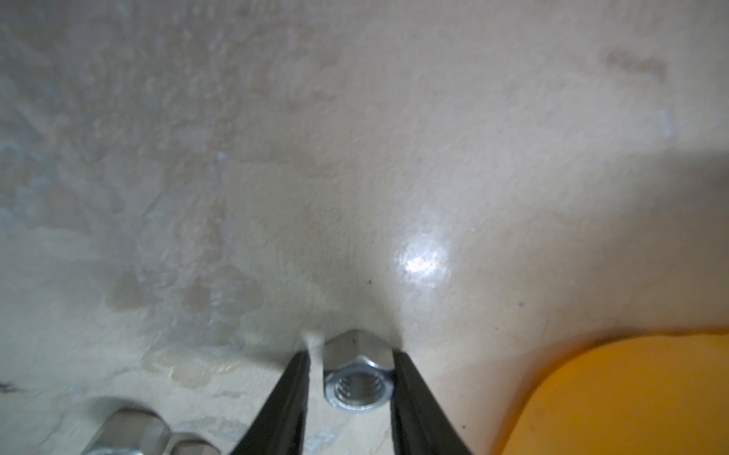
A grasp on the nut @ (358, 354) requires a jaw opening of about 2.2 cm.
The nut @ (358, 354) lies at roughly 8.0 cm from the camera.
